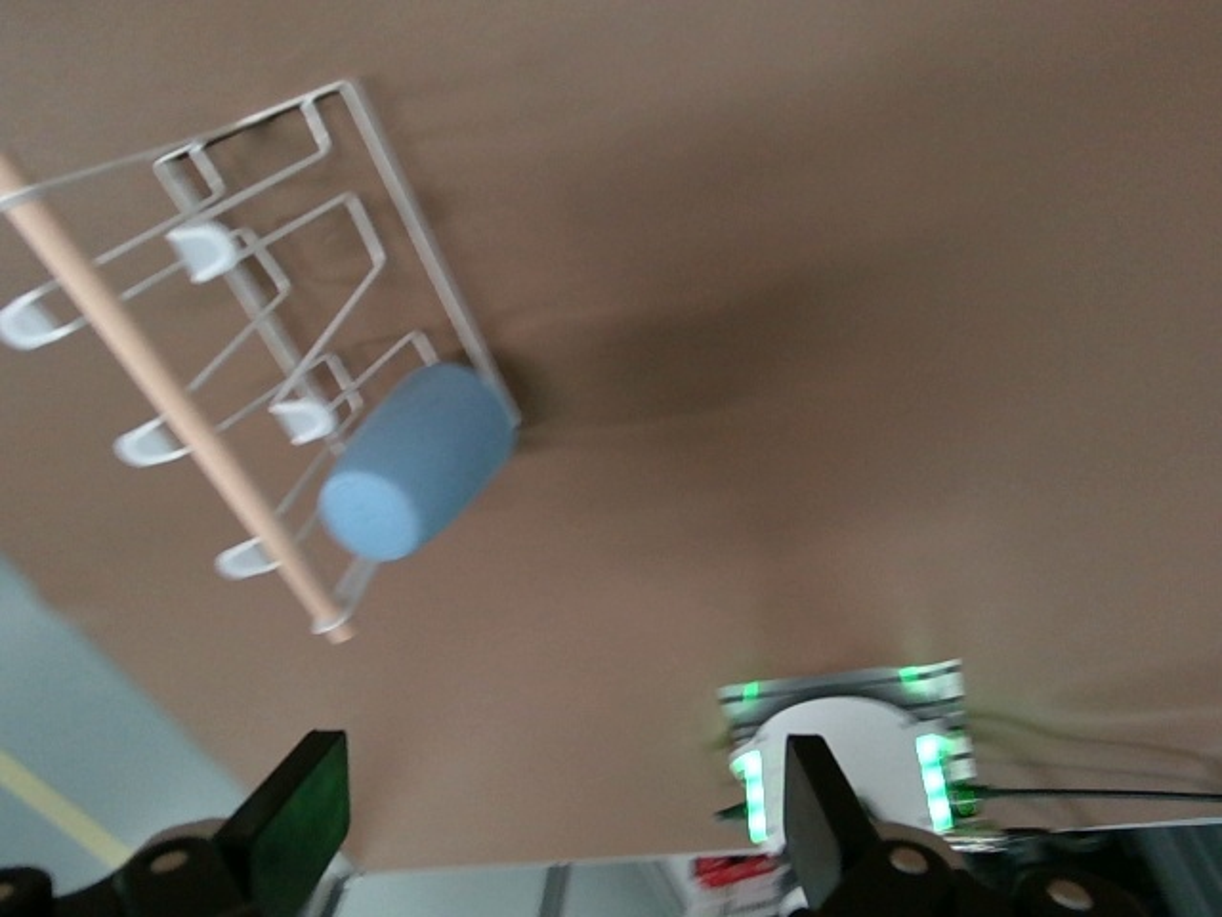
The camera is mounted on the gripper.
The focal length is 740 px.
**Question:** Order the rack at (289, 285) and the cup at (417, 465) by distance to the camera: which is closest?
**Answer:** The cup.

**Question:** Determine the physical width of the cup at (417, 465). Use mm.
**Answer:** Approx. 73mm.

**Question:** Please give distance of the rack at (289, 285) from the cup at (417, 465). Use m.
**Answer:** Approx. 0.178m.

